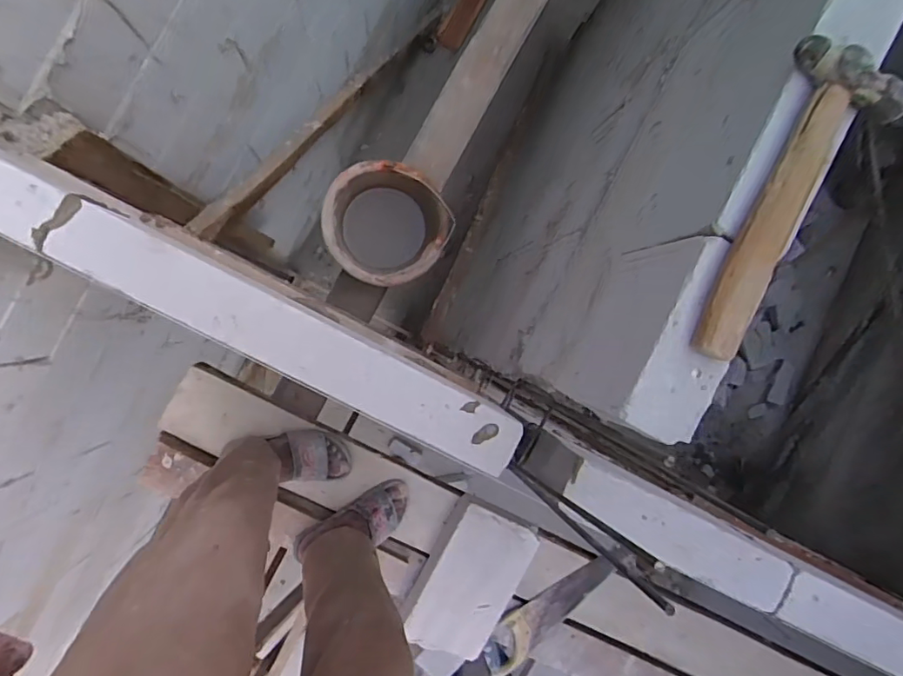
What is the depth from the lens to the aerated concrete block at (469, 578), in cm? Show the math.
Edges: (502, 516), (430, 652)
Real span across the line of sight ≈ 35.7 cm
Span in the image = √((502 − 430)² + (652 − 516)²) = 154 px
Focal length ≈ 550 px
Depth = focal length × real span / span in the image = 550 × 35.7 / 154 = 127.5 cm
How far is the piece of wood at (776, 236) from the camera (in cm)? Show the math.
Edges: (839, 85), (706, 356)
Real span across the line of sight ≈ 25.8 cm
Span in the image = √((839 − 706)² + (356 − 85)²) = 302 px
Depth = focal length × real span / span in the image = 550 × 25.8 / 302 = 47.0 cm
